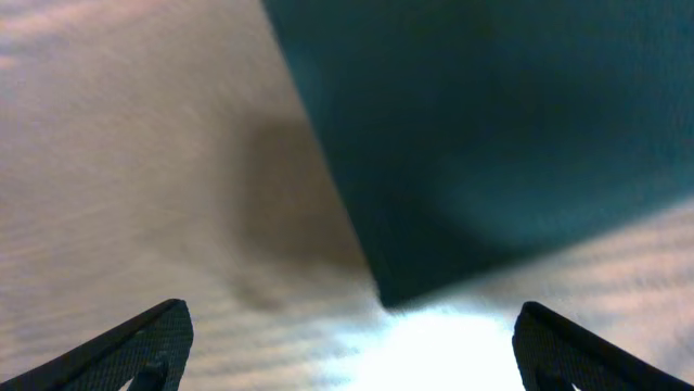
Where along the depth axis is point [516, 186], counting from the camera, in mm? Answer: 137 mm.
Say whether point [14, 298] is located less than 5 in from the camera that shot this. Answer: No.
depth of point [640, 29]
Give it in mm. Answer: 134 mm.
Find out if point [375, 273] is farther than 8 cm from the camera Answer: Yes.
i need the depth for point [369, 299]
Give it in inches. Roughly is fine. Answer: 6 in.
